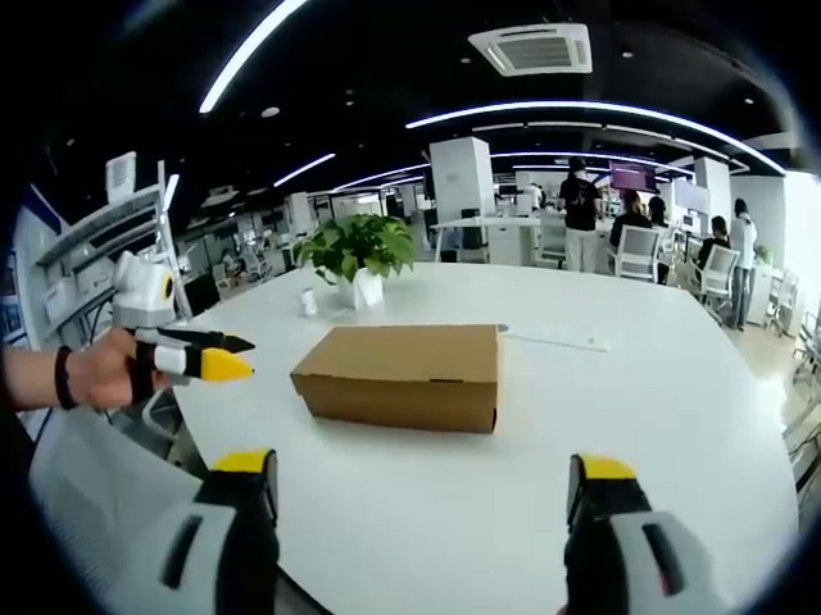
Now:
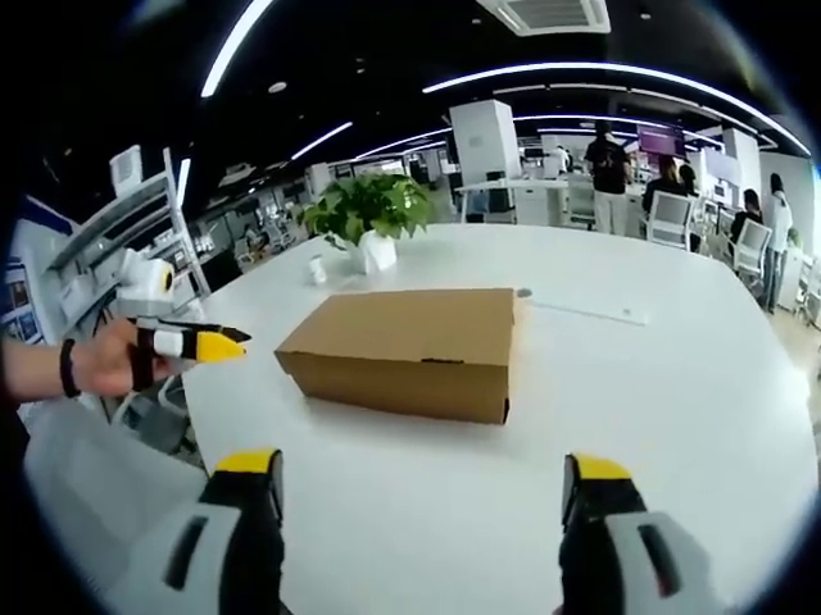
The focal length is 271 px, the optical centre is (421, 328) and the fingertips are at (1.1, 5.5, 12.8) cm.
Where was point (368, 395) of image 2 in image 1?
[376, 412]
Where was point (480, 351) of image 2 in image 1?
[476, 373]
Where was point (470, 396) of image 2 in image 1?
[468, 410]
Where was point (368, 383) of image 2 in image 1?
[378, 402]
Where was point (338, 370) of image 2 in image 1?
[352, 391]
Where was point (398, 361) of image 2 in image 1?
[409, 382]
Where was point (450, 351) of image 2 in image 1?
[449, 373]
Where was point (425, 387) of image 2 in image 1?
[427, 404]
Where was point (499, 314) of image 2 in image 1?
[488, 344]
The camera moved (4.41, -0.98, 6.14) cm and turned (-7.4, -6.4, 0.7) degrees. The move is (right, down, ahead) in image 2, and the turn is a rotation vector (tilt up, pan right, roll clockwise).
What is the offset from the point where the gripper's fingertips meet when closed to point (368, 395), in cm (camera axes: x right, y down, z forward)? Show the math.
Match in image 1: (376, 412)
Lens distortion: small
Without the rotation = (376, 412) rotated by (7.4, 6.4, -0.7) degrees = (408, 374)
Disparity in x = 408 - 368 = 40 px
Pixels from centre = 408 - 421 = -13 px
Depth = (focal length * move right - pixels from centre * move ahead) / disparity = (271 * 4.41 - (-13) * 6.14) / 40 = (1195.11 - (-79.82)) / 40 = 1274.93 / 40 = 31.9 cm
Right of the camera ≈ -6.5 cm
Down from the camera ≈ 8.1 cm
From the fingertips = (right, down, depth) - fingertips = (-6.5, 8.1, 31.9) - (1.1, 5.5, 12.8) = (-7.6, 2.6, 19.1) cm
Between the fingers? no
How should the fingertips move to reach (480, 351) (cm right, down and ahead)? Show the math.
Match in image 1: (476, 373)
Lens distortion: small
Without the rotation = (476, 373) rotated by (7.4, 6.4, -0.7) degrees = (508, 337)
Disparity in x = 508 - 480 = 28 px
Pixels from centre = 508 - 421 = 87 px
Depth = (focal length * move right - pixels from centre * move ahead) / disparity = (271 * 4.41 - 87 * 6.14) / 28 = (1195.11 - 534.18) / 28 = 660.93 / 28 = 23.6 cm
Right of the camera = (x - centre x) * depth / focal length = (480 - 421) * 23.6 / 271 = 5.1 cm
Down from the camera = (y - centre y) * depth / focal length = (351 - 328) * 23.6 / 271 = 2.0 cm
From the fingertips = (right, down, depth) - fingertips = (5.1, 2.0, 23.6) - (1.1, 5.5, 12.8) = (4.0, -3.5, 10.8) cm
Between the fingers? no
